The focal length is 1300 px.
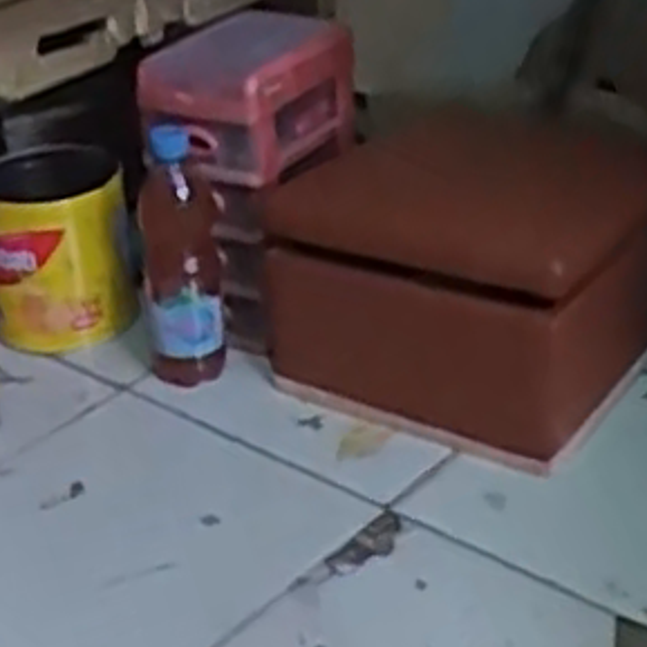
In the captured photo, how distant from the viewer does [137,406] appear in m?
1.133

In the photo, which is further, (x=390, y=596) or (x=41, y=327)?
(x=41, y=327)

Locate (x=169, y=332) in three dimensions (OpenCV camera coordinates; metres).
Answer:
(-0.133, 0.008, 1.109)

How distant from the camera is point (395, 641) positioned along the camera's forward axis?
86.7 cm

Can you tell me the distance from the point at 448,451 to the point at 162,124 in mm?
358

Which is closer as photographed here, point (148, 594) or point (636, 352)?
point (148, 594)

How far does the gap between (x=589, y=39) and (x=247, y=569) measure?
1.931ft

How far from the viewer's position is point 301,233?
1088 mm

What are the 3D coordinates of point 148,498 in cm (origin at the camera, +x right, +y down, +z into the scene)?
(-13.7, 13.7, 101.7)

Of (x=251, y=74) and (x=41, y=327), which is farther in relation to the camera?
(x=41, y=327)

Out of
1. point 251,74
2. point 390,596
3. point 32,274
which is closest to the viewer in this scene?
point 390,596

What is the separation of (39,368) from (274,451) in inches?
9.63

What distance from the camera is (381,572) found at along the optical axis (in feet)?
3.041

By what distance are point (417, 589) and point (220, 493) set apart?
18.6 cm

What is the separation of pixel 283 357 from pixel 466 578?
33.4 centimetres

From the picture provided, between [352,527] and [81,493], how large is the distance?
22.1 cm

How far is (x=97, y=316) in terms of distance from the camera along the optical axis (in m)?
1.193

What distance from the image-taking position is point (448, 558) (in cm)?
94.3

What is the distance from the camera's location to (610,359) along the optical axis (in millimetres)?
1155

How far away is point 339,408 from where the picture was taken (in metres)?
1.105

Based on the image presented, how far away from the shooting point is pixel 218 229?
1138mm

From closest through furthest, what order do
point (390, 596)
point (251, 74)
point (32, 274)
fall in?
1. point (390, 596)
2. point (251, 74)
3. point (32, 274)

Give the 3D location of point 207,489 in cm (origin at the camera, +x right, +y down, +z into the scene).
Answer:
(-9.2, 13.0, 101.8)
